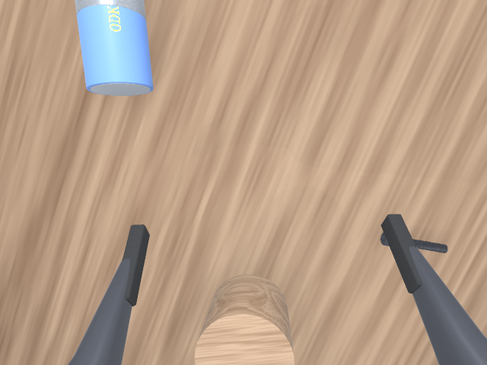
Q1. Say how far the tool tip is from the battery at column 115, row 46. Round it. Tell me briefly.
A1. Looks like 3 inches.

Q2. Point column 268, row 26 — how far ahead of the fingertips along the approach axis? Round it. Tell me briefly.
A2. It's 3 inches.

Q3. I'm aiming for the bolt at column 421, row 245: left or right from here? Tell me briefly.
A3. For the bolt at column 421, row 245, it's right.

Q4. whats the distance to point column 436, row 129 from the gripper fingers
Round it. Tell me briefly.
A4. My estimate: 3 inches.

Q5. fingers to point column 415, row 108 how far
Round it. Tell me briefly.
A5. Approximately 3 inches.

